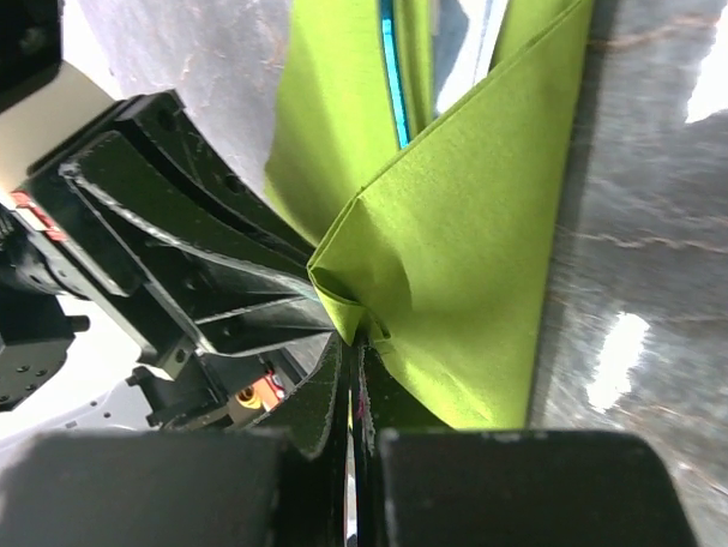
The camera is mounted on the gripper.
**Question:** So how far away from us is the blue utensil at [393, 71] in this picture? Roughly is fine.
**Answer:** I'd say 4 in.

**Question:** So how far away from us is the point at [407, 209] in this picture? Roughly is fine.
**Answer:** I'd say 4 in.

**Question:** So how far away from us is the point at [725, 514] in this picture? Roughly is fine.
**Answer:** I'd say 4 in.

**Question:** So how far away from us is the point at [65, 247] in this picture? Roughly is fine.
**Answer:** I'd say 6 in.

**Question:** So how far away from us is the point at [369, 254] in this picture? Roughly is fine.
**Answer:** I'd say 5 in.

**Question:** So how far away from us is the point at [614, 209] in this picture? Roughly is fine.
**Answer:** I'd say 3 in.

